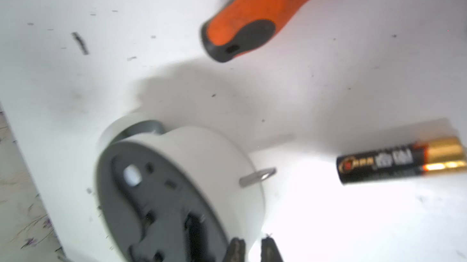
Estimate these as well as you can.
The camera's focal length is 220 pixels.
### If you stood behind the camera looking the way it points, which hand would be on the side of the battery located at (403, 162): right or left?
right

### Which half of a mirrored copy of this photo contains the battery located at (403, 162), right or left?
left

